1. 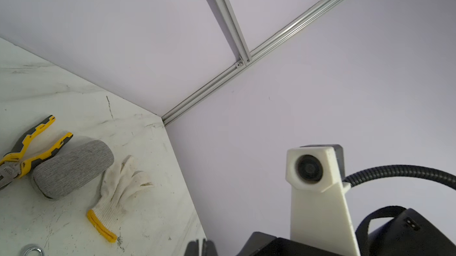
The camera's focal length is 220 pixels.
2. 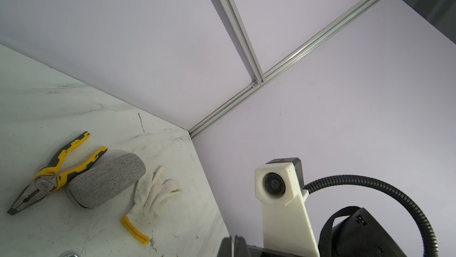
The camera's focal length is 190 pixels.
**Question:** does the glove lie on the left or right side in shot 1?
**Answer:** Left

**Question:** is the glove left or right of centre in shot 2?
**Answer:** Left

